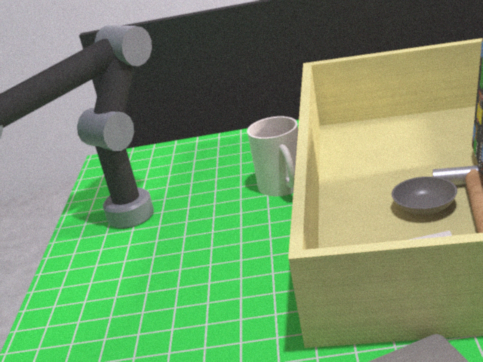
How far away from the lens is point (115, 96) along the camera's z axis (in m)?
1.040

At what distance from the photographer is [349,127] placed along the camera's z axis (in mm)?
1271

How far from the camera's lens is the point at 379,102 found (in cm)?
126.5

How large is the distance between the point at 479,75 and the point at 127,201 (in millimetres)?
554

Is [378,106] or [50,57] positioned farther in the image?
[50,57]

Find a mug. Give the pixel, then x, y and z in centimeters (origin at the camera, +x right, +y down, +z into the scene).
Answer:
[274, 154], at (4.9, -4.0, 106.8)

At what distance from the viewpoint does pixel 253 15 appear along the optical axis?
1480 millimetres

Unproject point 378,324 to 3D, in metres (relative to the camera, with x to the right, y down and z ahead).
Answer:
(0.147, 0.154, 0.765)

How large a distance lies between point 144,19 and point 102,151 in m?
2.256

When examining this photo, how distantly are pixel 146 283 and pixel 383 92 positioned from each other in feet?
1.846

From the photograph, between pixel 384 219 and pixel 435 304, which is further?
pixel 384 219

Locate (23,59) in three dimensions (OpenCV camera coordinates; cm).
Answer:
(-94.9, -52.6, 310.3)

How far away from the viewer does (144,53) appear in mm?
1052

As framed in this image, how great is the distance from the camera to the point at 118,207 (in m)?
1.090

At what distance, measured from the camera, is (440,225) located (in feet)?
3.105

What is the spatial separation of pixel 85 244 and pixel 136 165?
25.6 centimetres

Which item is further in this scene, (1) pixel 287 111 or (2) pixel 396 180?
(1) pixel 287 111

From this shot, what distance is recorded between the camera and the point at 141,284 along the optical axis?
37.72 inches
